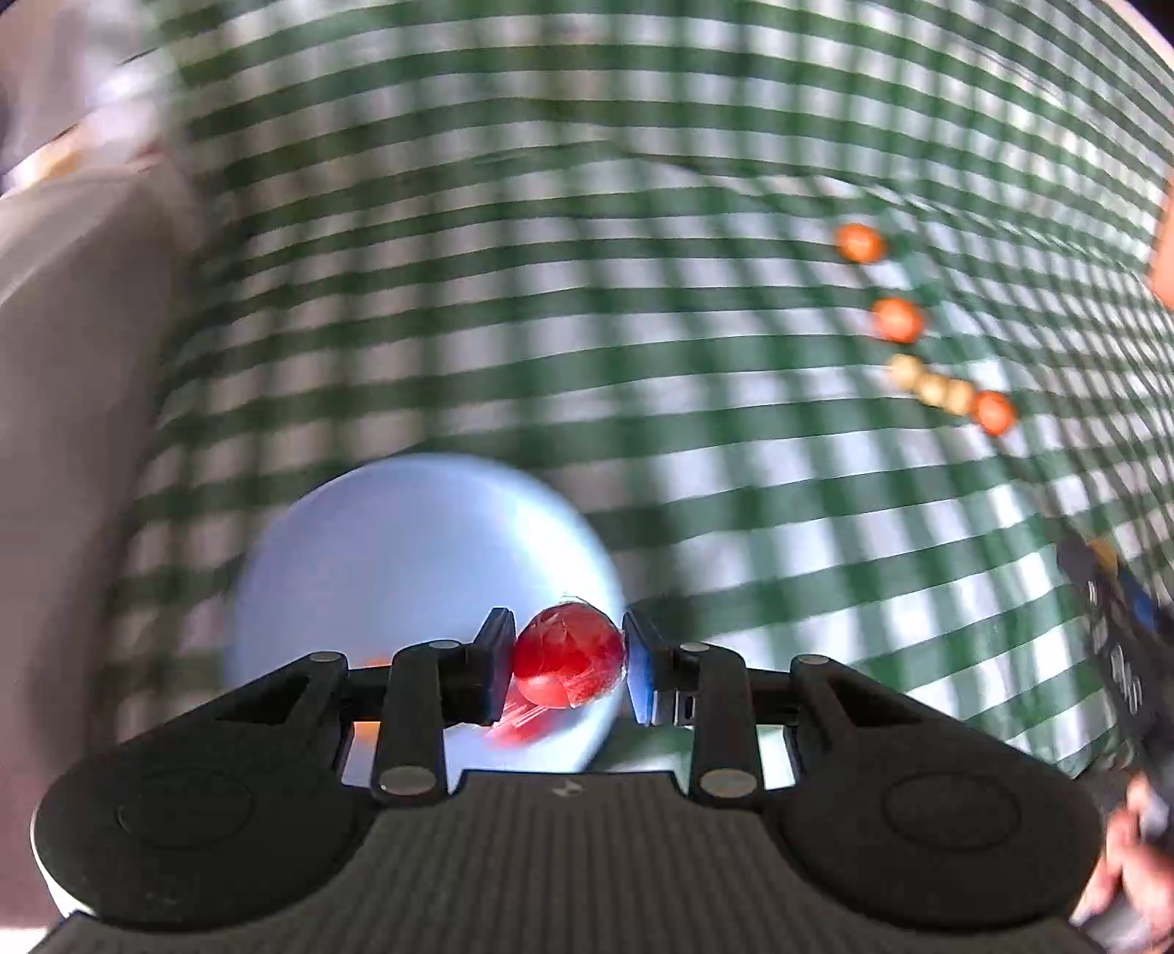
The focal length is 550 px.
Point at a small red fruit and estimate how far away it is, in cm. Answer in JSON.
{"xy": [569, 655], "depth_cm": 12.9}
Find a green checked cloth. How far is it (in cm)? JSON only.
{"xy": [661, 294], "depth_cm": 38.1}
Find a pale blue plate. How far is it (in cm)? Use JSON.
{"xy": [412, 558], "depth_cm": 28.3}
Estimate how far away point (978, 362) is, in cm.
36.1
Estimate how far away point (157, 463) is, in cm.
30.3
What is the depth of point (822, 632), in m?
0.275
